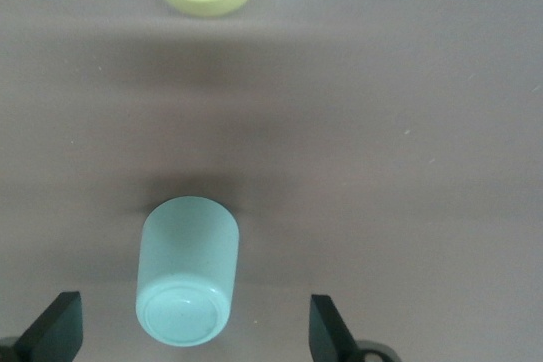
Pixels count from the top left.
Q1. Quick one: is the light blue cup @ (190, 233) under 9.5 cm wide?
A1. yep

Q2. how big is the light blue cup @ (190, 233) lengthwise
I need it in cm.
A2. 10.1 cm

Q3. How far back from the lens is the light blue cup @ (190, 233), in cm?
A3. 25.7 cm

